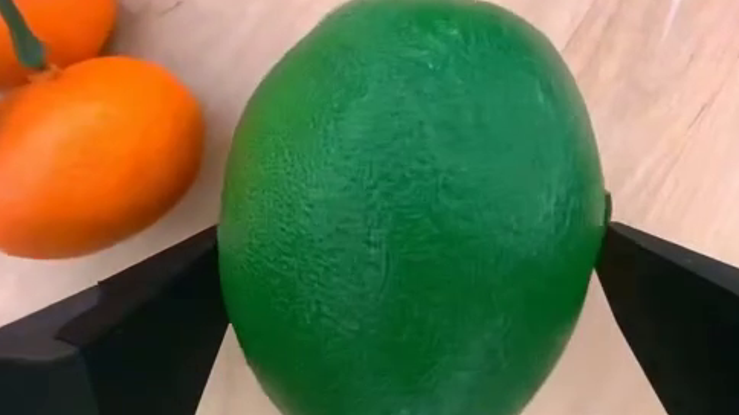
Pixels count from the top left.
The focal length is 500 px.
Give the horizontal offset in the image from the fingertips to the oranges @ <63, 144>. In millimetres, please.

59 millimetres left

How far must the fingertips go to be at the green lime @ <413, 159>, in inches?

Approx. 1.7 inches

